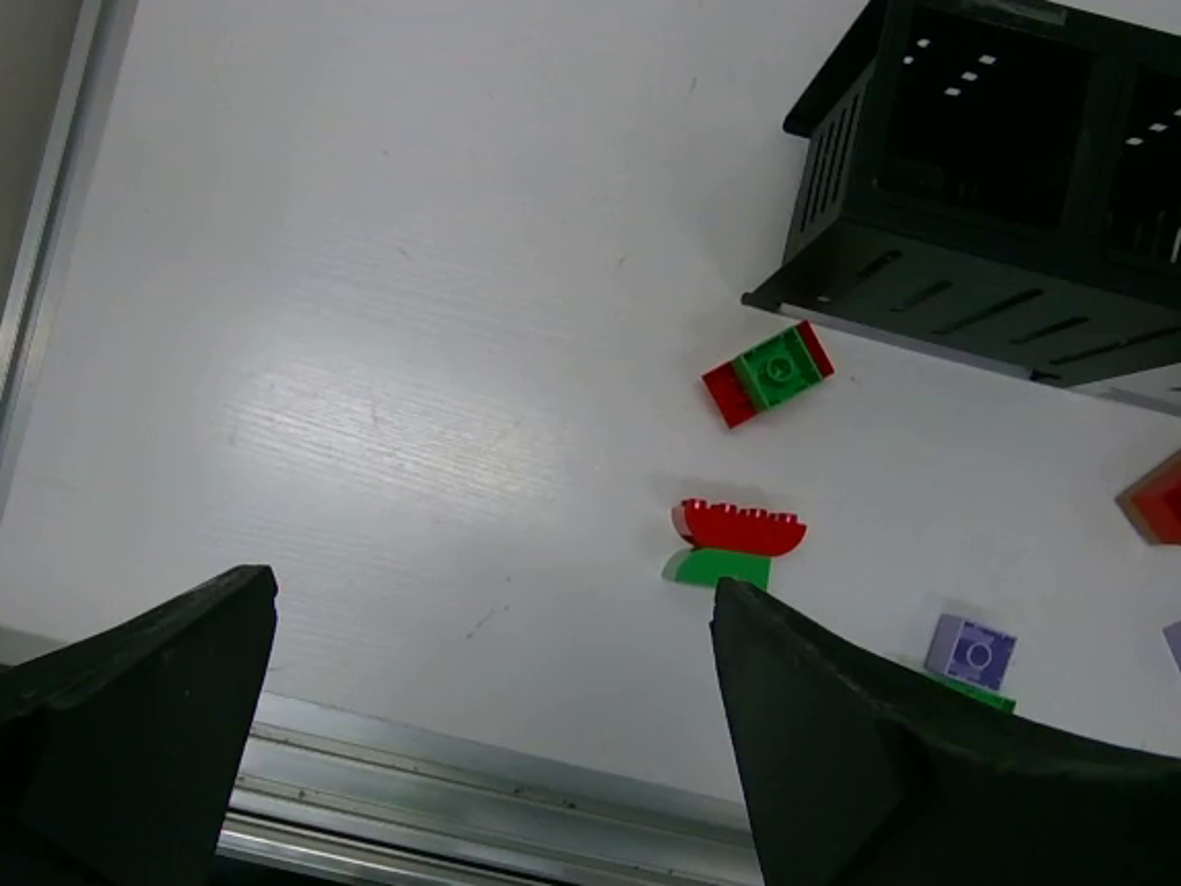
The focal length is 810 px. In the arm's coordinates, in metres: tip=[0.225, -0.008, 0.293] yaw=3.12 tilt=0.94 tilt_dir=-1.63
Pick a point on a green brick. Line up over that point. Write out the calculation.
Green brick: pixel (775, 369)
Where the gripper would land: (485, 561)
Gap right in the picture ~ 0.148 m
Gap up in the picture ~ 0.099 m
Picture right, in the arm's axes = (cos(yaw), sin(yaw)) = (cos(3.12), sin(3.12)) = (-1.000, 0.022)
Picture up, in the arm's axes = (-sin(yaw), cos(yaw)) = (-0.022, -1.000)
Move = gap right * picture right + gap up * picture up = 0.148 * (-1.000, 0.022) + 0.099 * (-0.022, -1.000) = (-0.150, -0.096) m
Target = tip + move = (0.225, -0.008) + (-0.150, -0.096) = (0.075, -0.104) m
Distance to move = sqrt((-0.150)**2 + (-0.096)**2) = 0.178 m
Lined up already (within 0.02 m)? 0.178 >= 0.02, so no
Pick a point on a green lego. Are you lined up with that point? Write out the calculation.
Green lego: pixel (697, 565)
Where the gripper would land: (485, 561)
Gap right in the picture ~ 0.107 m
Gap up in the picture ~ -0.001 m
Picture right, in the arm's axes = (cos(yaw), sin(yaw)) = (cos(3.12), sin(3.12)) = (-1.000, 0.022)
Picture up, in the arm's axes = (-sin(yaw), cos(yaw)) = (-0.022, -1.000)
Move = gap right * picture right + gap up * picture up = 0.107 * (-1.000, 0.022) + (-0.001) * (-0.022, -1.000) = (-0.107, 0.003) m
Target = tip + move = (0.225, -0.008) + (-0.107, 0.003) = (0.118, -0.005) m
Distance to move = sqrt((-0.107)**2 + 0.003**2) = 0.107 m
Lined up (within 0.02 m)? 0.107 >= 0.02, so no
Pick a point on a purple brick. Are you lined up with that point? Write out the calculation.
Purple brick: pixel (967, 652)
Where the gripper would land: (485, 561)
Gap right in the picture ~ 0.252 m
Gap up in the picture ~ -0.047 m
Picture right, in the arm's axes = (cos(yaw), sin(yaw)) = (cos(3.12), sin(3.12)) = (-1.000, 0.022)
Picture up, in the arm's axes = (-sin(yaw), cos(yaw)) = (-0.022, -1.000)
Move = gap right * picture right + gap up * picture up = 0.252 * (-1.000, 0.022) + (-0.047) * (-0.022, -1.000) = (-0.251, 0.053) m
Target = tip + move = (0.225, -0.008) + (-0.251, 0.053) = (-0.026, 0.045) m
Distance to move = sqrt((-0.251)**2 + 0.053**2) = 0.257 m
Lined up (within 0.02 m)? 0.257 >= 0.02, so no
